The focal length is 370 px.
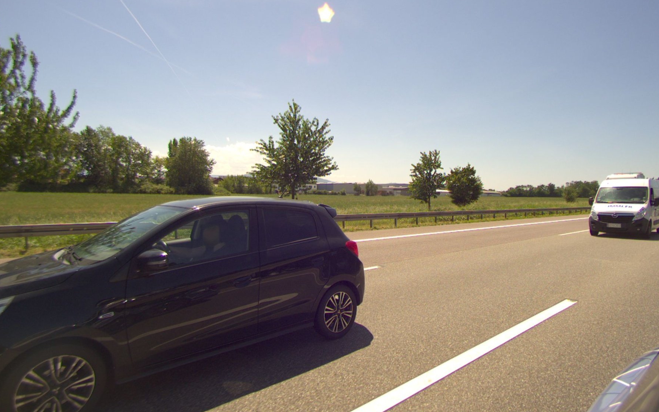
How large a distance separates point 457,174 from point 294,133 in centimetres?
1950

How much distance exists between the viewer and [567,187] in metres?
59.8

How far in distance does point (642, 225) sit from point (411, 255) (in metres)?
11.2

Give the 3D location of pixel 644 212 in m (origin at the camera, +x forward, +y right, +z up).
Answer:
(14.34, 12.27, -0.25)

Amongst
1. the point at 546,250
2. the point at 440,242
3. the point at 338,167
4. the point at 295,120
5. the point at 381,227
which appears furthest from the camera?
the point at 338,167

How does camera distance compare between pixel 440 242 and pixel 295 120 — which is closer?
pixel 440 242

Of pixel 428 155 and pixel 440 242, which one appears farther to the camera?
pixel 428 155

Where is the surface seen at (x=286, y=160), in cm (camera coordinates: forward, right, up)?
(2143, -250, 258)

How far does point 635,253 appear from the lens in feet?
32.6

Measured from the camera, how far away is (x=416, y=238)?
13662 mm

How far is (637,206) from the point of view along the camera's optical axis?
1463 centimetres

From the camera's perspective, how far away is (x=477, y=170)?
3514 cm

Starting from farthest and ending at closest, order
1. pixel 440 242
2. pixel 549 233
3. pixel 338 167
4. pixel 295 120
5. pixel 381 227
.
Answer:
pixel 338 167 > pixel 295 120 > pixel 381 227 > pixel 549 233 > pixel 440 242

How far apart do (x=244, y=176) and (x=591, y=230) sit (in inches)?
696

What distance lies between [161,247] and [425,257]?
7179 millimetres

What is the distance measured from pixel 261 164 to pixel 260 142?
163 cm

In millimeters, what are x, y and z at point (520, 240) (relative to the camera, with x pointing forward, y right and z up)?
(13068, 6769, -1179)

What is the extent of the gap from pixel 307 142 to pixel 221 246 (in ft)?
61.0

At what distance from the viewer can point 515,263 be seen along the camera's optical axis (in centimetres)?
848

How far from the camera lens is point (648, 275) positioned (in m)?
7.09

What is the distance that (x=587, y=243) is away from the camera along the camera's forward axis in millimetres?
12136

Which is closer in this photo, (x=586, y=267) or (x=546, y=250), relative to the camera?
(x=586, y=267)

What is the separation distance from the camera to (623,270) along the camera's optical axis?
7.56 metres
